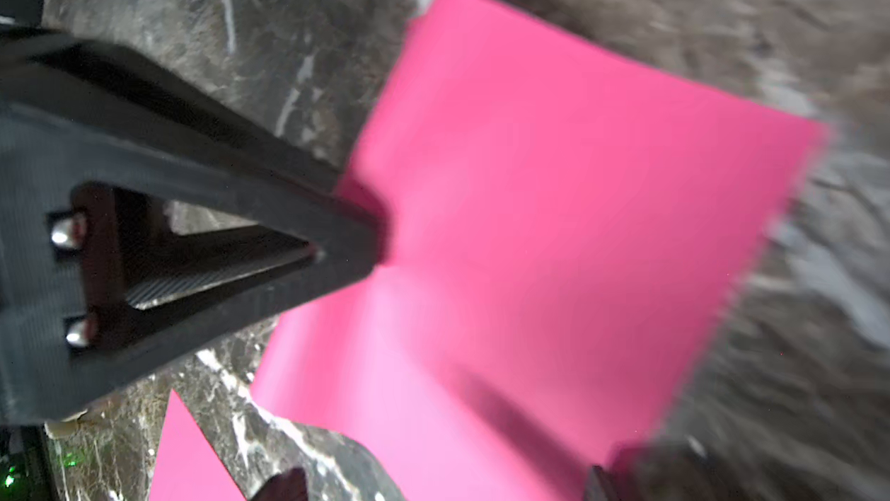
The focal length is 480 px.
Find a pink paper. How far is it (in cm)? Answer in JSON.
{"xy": [574, 185], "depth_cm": 10.5}
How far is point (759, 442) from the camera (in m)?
0.083
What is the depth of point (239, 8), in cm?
20.8
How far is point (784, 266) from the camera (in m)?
0.082
